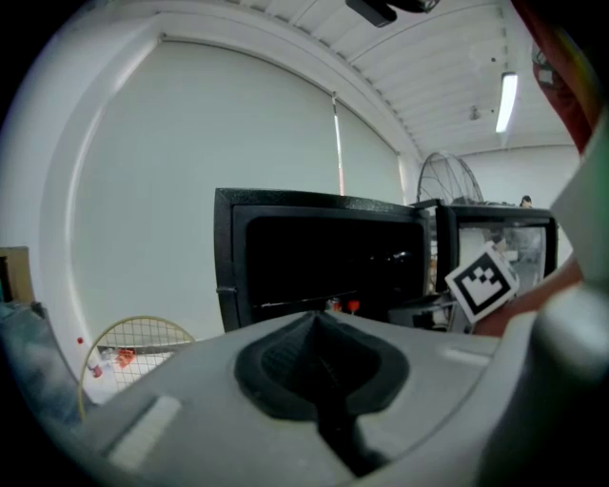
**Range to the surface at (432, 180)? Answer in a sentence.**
Looking through the camera, the surface at (432, 180) is about 2.56 m away.

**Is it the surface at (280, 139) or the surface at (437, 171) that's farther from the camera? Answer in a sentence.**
Looking at the surface at (280, 139) and the surface at (437, 171), the one further back is the surface at (437, 171).

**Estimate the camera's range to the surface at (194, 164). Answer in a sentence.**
The photo places the surface at (194, 164) at a depth of 0.55 m.

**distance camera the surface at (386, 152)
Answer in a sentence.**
The surface at (386, 152) is at a depth of 1.96 m.

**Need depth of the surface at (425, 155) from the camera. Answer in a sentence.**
Judging by eye, the surface at (425, 155) is 2.75 m from the camera.

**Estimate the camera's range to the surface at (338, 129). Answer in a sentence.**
From the viewpoint of this photo, the surface at (338, 129) is 1.25 m away.

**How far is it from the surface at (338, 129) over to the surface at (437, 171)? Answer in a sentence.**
Going straight from the surface at (338, 129) to the surface at (437, 171) covers 3.00 m.

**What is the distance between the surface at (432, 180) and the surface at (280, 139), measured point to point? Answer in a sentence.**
The actual distance between the surface at (432, 180) and the surface at (280, 139) is close to 3.52 m.

